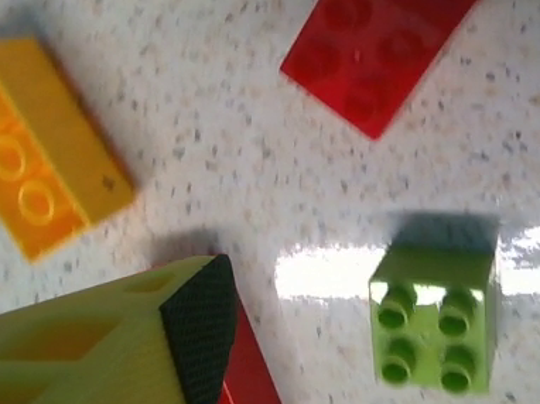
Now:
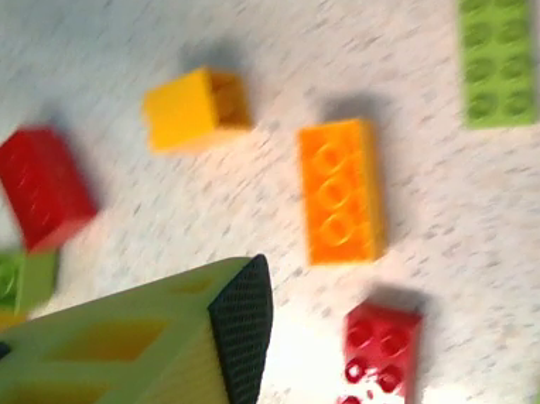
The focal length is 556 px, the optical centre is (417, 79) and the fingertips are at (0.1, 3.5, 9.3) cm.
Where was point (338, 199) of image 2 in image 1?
[16, 167]
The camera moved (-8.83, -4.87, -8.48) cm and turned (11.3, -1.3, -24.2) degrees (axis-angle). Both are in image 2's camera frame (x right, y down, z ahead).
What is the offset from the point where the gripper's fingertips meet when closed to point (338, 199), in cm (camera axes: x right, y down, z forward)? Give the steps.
Same point in image 1: (16, 167)
Lens distortion: small
Without the rotation = (16, 167) rotated by (-11.3, 1.3, 24.2) degrees = (3, 104)
Disparity in x = 3 - 338 = -335 px
Pixels from centre = 3 - 417 = -414 px
Depth = (focal length * move right - pixels from centre * move ahead) / disparity = (556 * (-8.83) - (-414) * (-8.48)) / (-335) = (-4909.48 - 3510.72) / (-335) = -8420.2 / (-335) = 25.1 cm
Right of the camera = (x - centre x) * depth / focal length = (338 - 417) * 25.1 / 556 = -3.6 cm
Down from the camera = (y - centre y) * depth / focal length = (199 - 79) * 25.1 / 556 = 5.4 cm
From the fingertips = (right, down, depth) - fingertips = (-3.6, 5.4, 25.1) - (0.1, 3.5, 9.3) = (-3.7, 1.9, 15.8) cm
Between the fingers? no
